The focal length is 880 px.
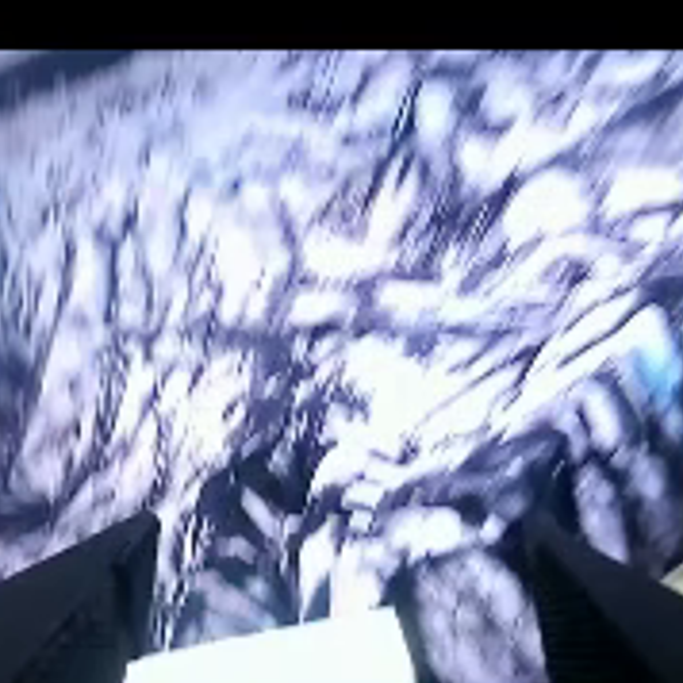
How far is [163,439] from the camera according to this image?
0.50 metres

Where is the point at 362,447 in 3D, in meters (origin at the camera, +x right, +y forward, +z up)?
(0.011, 0.465, -0.056)

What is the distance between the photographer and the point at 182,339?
50.3 cm

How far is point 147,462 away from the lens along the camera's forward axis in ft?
1.63

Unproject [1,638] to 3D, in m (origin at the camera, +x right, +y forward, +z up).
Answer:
(-0.042, 0.106, -0.037)

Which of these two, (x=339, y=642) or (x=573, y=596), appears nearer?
(x=573, y=596)

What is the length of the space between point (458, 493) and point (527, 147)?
181 mm

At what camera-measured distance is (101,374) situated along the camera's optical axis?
1.684 ft

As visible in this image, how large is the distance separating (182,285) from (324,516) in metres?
0.16

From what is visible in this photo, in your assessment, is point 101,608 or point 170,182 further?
point 170,182

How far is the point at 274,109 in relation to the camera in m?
0.51

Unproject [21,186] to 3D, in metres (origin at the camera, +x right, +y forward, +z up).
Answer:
(-0.197, 0.548, 0.095)

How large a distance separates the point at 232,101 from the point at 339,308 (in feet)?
0.46

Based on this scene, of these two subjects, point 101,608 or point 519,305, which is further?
point 519,305

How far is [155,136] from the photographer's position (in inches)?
20.76

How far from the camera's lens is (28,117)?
21.79 inches

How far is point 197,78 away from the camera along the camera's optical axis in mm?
524

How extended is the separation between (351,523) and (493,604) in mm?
83

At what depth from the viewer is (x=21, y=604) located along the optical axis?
0.381ft

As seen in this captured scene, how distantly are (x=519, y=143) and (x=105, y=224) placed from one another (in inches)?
9.52

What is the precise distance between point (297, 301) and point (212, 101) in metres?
0.13
